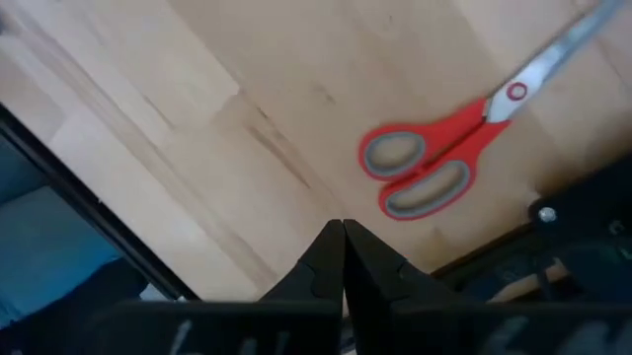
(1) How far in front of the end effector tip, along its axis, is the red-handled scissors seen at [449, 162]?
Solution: approximately 4.6 inches
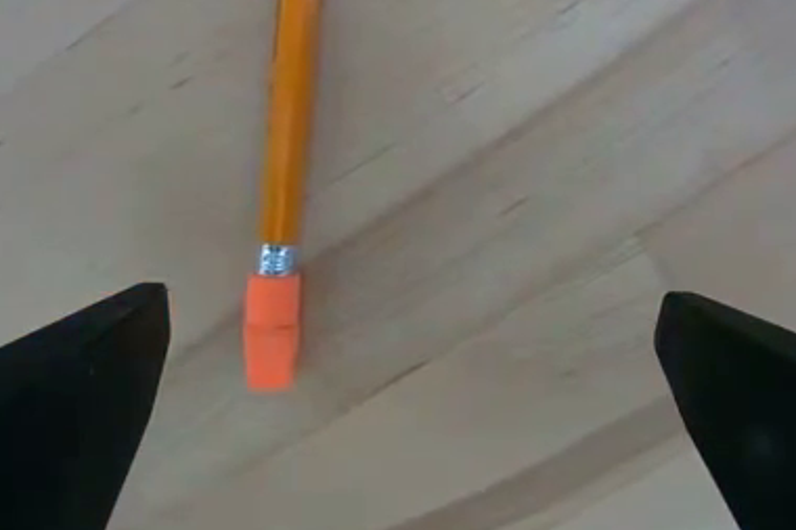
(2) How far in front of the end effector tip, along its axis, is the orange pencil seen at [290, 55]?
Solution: approximately 1.4 inches
